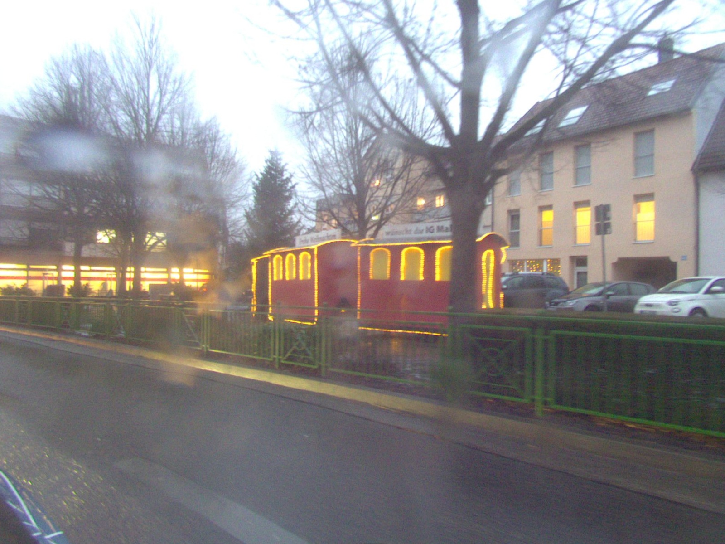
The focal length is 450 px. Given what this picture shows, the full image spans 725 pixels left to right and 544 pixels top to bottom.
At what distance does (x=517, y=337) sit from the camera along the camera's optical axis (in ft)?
15.0

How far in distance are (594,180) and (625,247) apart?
3655 millimetres

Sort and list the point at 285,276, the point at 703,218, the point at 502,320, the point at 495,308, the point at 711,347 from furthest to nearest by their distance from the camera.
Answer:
the point at 703,218 → the point at 285,276 → the point at 495,308 → the point at 502,320 → the point at 711,347

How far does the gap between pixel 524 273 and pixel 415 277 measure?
7663mm

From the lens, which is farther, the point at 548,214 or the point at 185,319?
the point at 548,214

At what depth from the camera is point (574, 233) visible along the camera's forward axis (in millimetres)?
23223

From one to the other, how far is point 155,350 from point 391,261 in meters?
5.16

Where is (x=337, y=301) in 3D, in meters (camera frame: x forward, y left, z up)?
(11.43, 0.63, -0.73)

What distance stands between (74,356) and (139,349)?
1212 millimetres

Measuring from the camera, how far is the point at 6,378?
7230 millimetres

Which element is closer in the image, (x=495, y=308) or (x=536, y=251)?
(x=495, y=308)

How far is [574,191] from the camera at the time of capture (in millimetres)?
23132

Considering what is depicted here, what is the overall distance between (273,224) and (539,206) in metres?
14.5

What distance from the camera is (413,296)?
959 centimetres

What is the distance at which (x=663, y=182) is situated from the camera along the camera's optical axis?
20.0 meters

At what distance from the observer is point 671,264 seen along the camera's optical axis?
64.6ft

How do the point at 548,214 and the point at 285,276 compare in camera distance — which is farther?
the point at 548,214

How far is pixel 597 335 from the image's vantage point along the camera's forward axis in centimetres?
406

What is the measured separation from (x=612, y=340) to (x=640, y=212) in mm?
20206

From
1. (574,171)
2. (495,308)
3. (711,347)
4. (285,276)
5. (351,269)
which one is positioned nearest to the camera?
(711,347)

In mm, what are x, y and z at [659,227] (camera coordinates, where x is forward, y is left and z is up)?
(20074, -13429, 1941)

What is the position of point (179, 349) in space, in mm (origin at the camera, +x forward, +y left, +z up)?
(9020, 3596, -1488)

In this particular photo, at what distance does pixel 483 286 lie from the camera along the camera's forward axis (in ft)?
19.3
